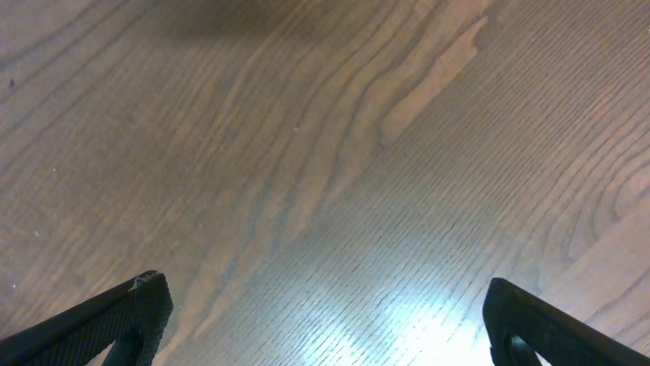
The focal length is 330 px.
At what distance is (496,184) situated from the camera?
0.267 m

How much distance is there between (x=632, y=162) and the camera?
10.54 inches

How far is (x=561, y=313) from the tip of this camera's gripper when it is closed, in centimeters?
5.7

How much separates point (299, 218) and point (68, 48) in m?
0.219

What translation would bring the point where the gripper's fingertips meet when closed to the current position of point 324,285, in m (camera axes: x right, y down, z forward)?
(0.002, 0.050, 0.177)

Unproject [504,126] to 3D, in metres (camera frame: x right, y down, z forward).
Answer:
(0.146, -0.044, 0.263)

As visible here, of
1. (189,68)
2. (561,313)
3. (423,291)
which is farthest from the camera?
(423,291)

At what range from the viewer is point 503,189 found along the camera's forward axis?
0.267 meters

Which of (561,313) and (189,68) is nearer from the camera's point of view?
(561,313)

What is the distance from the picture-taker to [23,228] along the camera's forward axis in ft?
0.858

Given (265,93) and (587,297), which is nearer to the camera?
(265,93)

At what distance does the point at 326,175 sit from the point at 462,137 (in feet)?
0.370

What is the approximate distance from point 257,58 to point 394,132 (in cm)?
12.1

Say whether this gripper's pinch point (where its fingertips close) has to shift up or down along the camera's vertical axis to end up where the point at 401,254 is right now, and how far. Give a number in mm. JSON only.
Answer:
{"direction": "down", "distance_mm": 25}

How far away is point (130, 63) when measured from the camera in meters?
0.251

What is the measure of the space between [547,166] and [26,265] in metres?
0.431

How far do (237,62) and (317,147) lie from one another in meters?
0.090

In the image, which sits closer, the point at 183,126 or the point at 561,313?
the point at 561,313

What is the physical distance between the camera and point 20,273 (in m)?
0.265

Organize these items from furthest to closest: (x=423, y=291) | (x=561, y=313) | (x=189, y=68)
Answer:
(x=423, y=291), (x=189, y=68), (x=561, y=313)

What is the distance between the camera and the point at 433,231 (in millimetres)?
269

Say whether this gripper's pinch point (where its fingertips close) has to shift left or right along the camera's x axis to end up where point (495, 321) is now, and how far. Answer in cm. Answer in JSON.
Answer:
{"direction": "right", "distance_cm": 4.5}

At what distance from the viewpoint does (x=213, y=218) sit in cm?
26.4

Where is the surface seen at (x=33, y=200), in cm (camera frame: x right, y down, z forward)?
(-23.0, 1.5, 26.0)

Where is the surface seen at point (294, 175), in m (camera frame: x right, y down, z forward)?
(-0.022, -0.005, 0.262)

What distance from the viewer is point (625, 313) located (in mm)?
279

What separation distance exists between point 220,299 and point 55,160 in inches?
6.73
